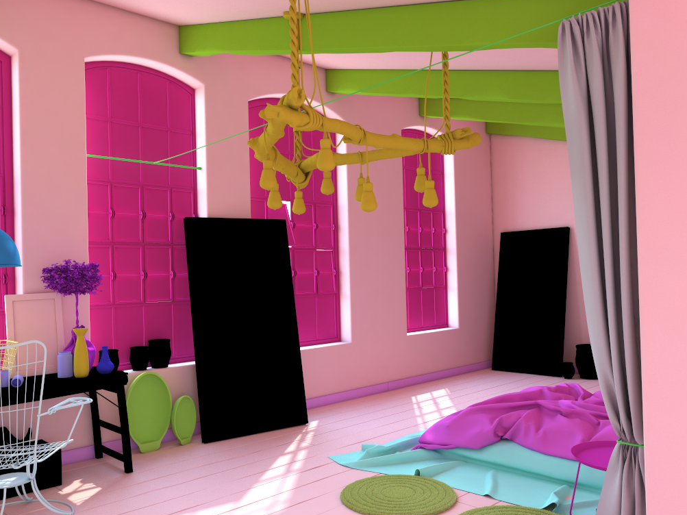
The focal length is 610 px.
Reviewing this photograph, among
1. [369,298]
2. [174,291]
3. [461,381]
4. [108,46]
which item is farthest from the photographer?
[461,381]

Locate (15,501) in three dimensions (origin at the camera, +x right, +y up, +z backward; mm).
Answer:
(-2342, -1743, -4321)

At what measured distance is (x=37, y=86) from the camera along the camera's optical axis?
5.21 metres

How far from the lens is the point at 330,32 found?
455 centimetres

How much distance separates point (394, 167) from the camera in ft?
27.6

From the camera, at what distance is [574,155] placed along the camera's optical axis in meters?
2.98

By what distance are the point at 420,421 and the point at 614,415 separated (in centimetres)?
371

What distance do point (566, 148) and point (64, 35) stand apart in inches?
273

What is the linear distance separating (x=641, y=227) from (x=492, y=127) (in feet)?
25.1

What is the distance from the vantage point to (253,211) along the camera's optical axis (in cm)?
699

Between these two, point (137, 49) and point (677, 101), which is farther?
point (137, 49)

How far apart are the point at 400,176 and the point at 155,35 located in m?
3.78

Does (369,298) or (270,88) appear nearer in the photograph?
(270,88)

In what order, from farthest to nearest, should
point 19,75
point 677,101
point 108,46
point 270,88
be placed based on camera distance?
point 270,88
point 108,46
point 19,75
point 677,101

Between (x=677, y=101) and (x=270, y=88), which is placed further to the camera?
(x=270, y=88)

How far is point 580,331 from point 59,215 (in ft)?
23.6

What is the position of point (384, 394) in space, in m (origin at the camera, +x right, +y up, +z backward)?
(0.54, -1.78, -7.90)

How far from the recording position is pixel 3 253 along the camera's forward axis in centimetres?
420

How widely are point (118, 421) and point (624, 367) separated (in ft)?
14.6

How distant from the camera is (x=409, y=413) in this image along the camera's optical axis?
6.74 meters

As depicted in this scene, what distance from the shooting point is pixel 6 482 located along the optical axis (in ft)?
12.8

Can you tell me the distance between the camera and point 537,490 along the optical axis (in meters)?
4.28

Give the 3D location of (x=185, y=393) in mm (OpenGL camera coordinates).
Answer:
(-1580, -1358, -6054)
